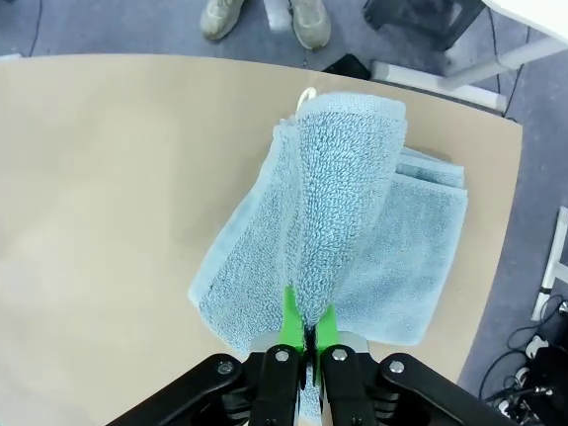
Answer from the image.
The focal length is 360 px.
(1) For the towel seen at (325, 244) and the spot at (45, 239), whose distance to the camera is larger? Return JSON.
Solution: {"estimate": "spot at (45, 239)"}
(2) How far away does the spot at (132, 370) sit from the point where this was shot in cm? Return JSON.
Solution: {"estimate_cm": 36.6}
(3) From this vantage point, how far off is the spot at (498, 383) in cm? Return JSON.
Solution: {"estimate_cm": 131.4}
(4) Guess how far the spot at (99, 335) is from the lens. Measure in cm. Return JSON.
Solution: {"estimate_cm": 36.1}
